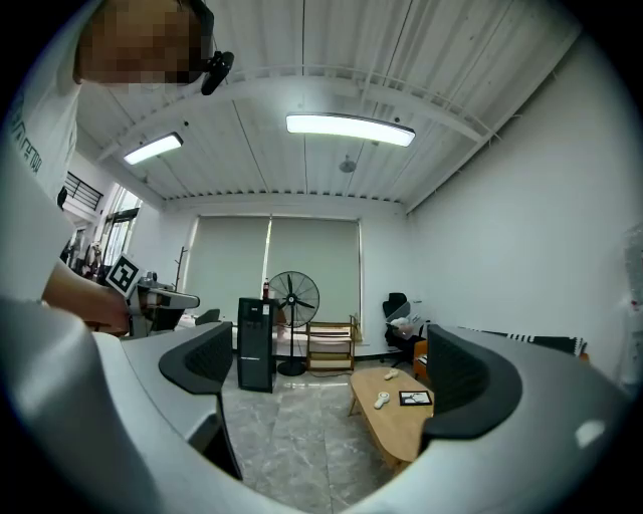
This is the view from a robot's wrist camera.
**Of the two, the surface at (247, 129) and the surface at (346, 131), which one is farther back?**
surface at (247, 129)

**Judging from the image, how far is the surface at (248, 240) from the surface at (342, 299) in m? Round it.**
2.1

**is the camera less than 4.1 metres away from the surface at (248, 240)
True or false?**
True.

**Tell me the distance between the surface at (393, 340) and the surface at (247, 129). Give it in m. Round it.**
3.4

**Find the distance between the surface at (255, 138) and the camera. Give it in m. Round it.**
1.5

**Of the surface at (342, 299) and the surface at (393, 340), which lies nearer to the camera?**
surface at (393, 340)

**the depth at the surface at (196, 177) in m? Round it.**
2.0

